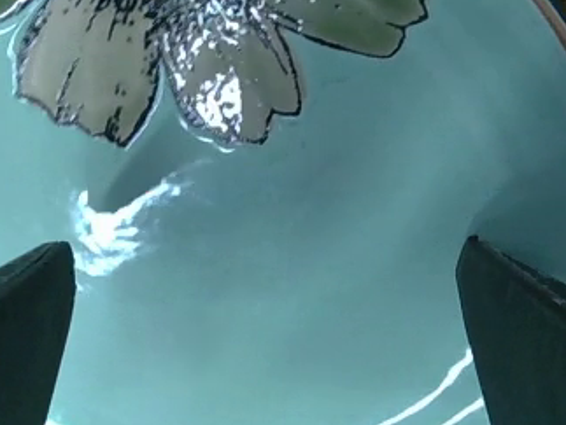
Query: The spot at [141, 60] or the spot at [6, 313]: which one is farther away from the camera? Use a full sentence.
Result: Measured from the camera, the farther of the spot at [141, 60] and the spot at [6, 313] is the spot at [141, 60].
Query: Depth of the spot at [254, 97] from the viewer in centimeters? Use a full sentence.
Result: Relative to the camera, the spot at [254, 97] sits at a depth of 14.1 cm.
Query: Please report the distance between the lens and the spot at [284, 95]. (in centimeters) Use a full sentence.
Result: The camera sees the spot at [284, 95] at a depth of 14.0 cm.
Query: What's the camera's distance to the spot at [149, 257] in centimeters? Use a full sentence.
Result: The z-distance from the camera to the spot at [149, 257] is 16.7 cm.
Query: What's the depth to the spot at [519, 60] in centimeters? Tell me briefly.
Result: The depth at the spot at [519, 60] is 12.0 cm.
